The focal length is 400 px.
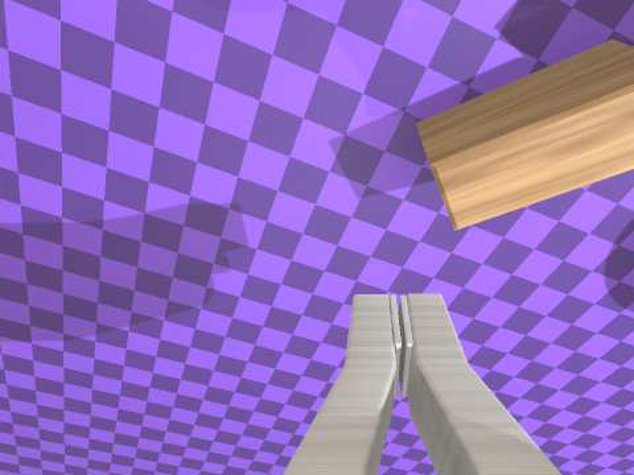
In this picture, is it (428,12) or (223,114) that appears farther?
(223,114)

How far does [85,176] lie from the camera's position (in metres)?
0.173

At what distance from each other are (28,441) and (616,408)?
0.412 meters

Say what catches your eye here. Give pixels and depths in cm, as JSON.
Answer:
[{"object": "block", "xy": [555, 131], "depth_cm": 10.7}]

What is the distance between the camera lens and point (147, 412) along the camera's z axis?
0.918 feet

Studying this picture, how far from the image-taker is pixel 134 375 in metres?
0.255

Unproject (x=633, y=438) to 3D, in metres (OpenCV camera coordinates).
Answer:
(0.222, 0.141, 0.264)

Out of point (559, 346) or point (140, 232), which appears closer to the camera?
point (140, 232)

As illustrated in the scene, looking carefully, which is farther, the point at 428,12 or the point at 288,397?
the point at 288,397

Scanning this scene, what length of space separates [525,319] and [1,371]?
1.015ft

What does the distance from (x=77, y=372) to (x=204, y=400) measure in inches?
3.03

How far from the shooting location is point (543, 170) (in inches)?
4.51

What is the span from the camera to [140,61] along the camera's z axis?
0.144 meters

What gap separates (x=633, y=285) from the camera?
0.185m

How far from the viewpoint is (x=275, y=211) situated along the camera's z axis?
0.176 metres

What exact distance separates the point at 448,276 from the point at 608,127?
0.100m

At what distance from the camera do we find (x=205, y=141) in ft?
0.523

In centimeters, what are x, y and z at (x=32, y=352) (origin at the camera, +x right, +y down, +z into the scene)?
(-16.5, 6.7, 24.8)
